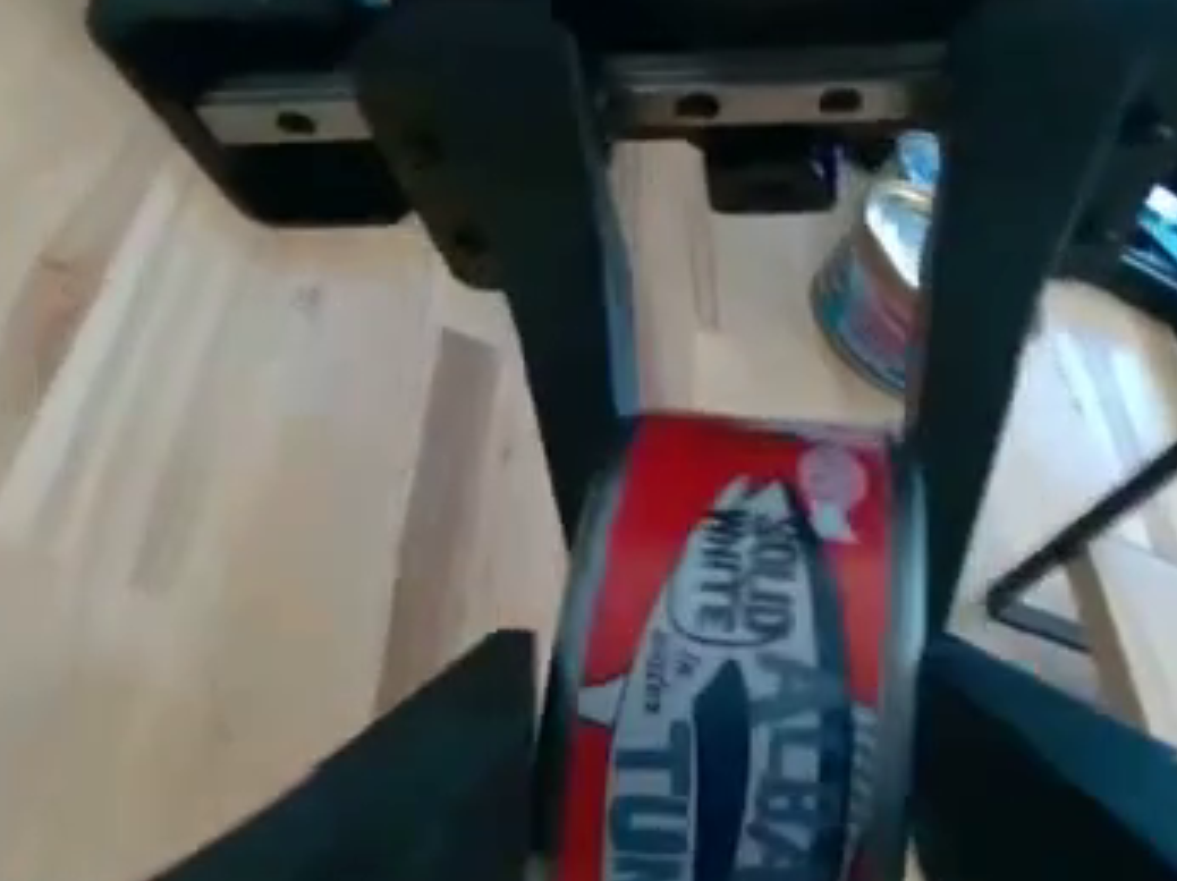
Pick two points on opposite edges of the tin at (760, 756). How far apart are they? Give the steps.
True size ≈ 2.7 cm
Edge pixels: (567, 753), (907, 760)
Size in pixels = √((907 - 567)² + (760 - 753)²) = 340 px
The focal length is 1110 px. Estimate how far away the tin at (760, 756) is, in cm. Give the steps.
Distance = focal length · true size / size in pixels = 1110 · 2.7 / 340 = 8.8 cm
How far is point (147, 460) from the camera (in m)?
0.26
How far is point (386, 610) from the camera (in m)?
0.26
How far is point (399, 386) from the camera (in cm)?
31.0
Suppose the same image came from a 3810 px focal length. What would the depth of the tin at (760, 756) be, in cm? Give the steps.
Distance = focal length · true size / size in pixels = 3810 · 2.7 / 340 = 30.3 cm
